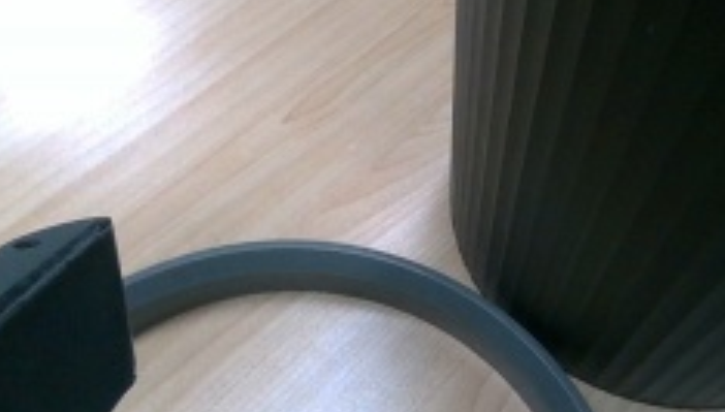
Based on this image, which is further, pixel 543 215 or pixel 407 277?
pixel 407 277

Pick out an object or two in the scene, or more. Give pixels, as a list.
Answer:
- grey plastic ring (494, 345)

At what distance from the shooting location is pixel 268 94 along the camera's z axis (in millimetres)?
364

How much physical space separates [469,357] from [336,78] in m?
0.171

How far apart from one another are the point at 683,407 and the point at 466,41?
16.5cm

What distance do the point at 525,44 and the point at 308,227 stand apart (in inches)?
6.31

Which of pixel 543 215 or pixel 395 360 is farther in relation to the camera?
pixel 395 360

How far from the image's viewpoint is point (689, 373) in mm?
224

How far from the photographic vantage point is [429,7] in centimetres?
39.9

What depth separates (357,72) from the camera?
0.370 metres

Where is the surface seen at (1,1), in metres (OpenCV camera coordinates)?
(-0.205, -0.116, 0.413)

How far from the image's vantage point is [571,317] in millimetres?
236

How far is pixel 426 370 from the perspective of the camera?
0.889 feet

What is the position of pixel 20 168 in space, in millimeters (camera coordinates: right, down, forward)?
(-164, -17, 341)

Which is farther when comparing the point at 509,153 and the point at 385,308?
the point at 385,308

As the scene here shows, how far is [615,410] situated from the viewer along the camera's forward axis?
257 mm

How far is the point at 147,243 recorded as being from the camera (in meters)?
0.313

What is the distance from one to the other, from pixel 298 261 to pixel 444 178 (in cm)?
8.8
